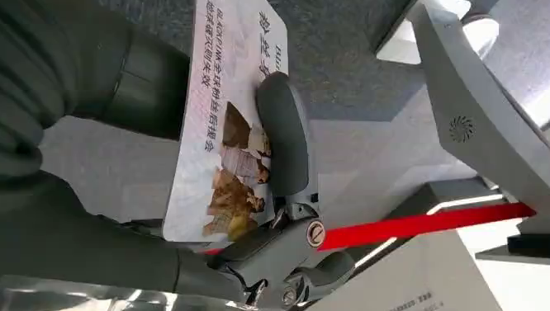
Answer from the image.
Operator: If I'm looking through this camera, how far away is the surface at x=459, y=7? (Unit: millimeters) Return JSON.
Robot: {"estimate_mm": 1387}
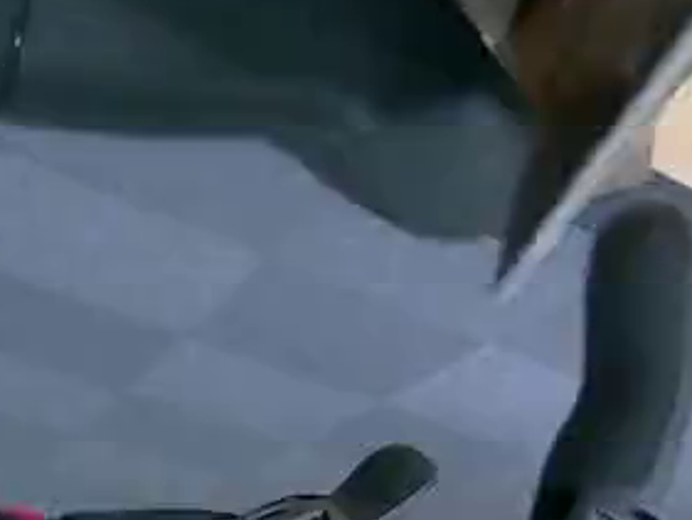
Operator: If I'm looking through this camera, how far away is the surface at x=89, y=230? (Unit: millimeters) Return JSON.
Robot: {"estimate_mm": 2113}
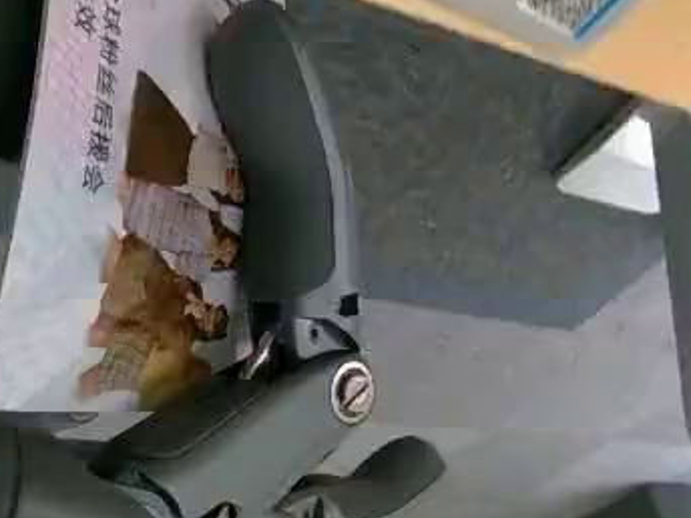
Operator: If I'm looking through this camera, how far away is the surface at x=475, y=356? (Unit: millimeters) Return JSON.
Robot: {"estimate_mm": 2051}
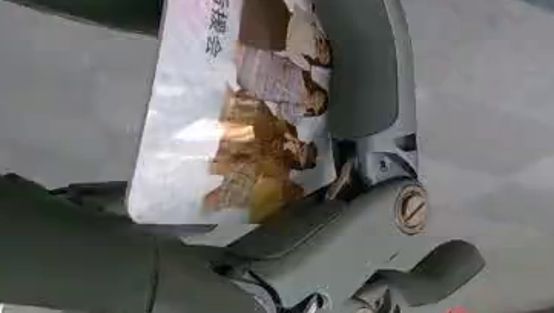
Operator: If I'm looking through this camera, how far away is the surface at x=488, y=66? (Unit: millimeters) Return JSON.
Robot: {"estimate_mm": 1673}
